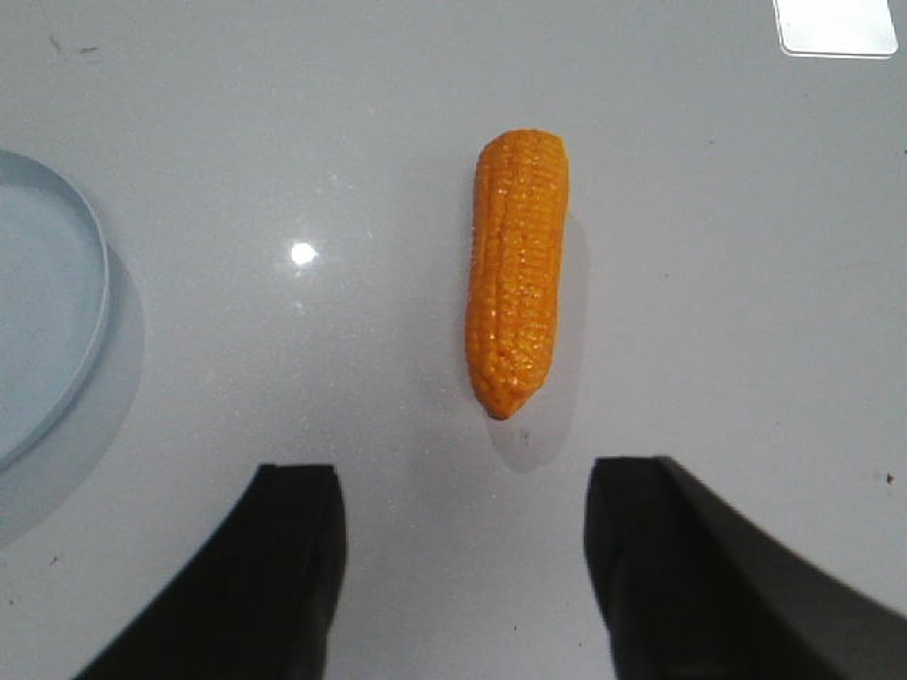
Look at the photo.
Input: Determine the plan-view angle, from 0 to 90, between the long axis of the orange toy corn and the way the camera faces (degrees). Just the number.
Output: 5
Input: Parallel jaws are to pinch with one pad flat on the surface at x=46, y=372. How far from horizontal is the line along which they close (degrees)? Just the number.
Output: 90
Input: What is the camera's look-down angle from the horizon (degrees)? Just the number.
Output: 67
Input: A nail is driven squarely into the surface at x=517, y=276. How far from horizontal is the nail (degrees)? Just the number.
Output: 85
